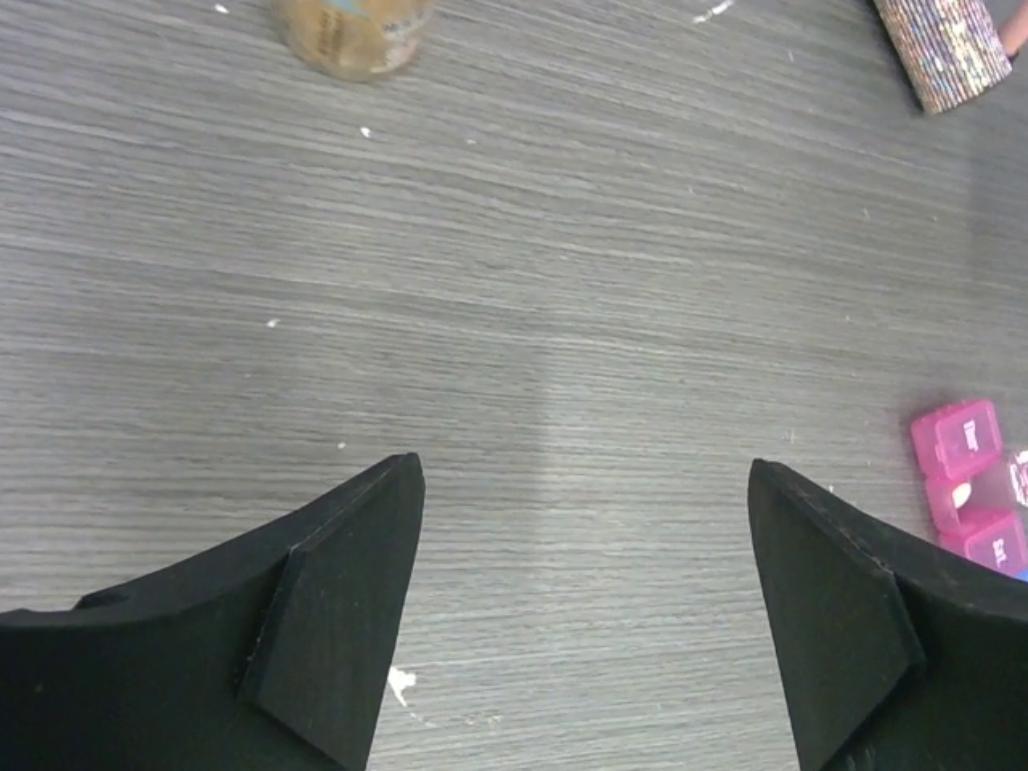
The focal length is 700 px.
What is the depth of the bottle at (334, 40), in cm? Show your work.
True size ≈ 4.3 cm
Edge pixels: (285, 40), (420, 40)
Size in the image = 420 − 285 = 135 px
Depth = focal length × true size / size in the image = 700 × 4.3 / 135 = 22.3 cm
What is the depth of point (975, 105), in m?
0.357
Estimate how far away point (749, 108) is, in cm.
30.0
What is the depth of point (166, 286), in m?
0.212
